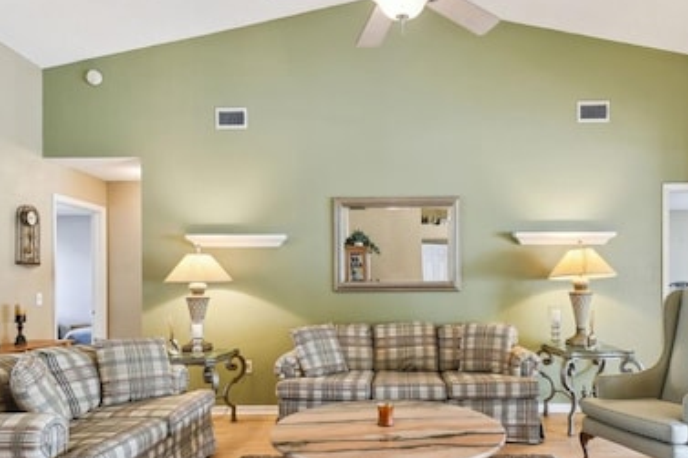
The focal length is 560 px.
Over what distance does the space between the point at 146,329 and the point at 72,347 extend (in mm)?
1717

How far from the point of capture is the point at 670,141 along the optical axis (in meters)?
4.92

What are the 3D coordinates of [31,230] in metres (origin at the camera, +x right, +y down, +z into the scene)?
(-2.73, 0.04, 5.25)

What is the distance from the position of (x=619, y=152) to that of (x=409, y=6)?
3141 millimetres

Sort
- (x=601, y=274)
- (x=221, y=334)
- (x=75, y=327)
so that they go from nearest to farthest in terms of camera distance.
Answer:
(x=601, y=274) → (x=221, y=334) → (x=75, y=327)

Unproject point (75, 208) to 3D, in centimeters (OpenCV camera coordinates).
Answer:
(-281, -18, 627)

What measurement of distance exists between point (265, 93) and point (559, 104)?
2653 millimetres

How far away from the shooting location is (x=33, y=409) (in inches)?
106

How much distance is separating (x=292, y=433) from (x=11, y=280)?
3478 millimetres

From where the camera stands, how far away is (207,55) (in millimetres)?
5402

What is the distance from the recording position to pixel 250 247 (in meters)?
5.15

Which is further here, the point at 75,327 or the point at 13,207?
the point at 75,327

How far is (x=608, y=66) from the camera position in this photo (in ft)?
16.5

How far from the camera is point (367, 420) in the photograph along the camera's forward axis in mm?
2886

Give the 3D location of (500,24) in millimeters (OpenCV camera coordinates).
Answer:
(1427, -1819, 5167)

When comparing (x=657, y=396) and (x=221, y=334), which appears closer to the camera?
(x=657, y=396)

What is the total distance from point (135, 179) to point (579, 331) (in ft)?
16.8

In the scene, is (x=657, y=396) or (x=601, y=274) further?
(x=601, y=274)

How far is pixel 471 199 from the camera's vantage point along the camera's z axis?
198 inches

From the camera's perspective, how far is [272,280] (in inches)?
203

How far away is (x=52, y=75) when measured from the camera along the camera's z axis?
5535 mm

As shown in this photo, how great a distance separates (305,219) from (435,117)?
149 centimetres

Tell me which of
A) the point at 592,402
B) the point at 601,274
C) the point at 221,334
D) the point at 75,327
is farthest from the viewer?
the point at 75,327
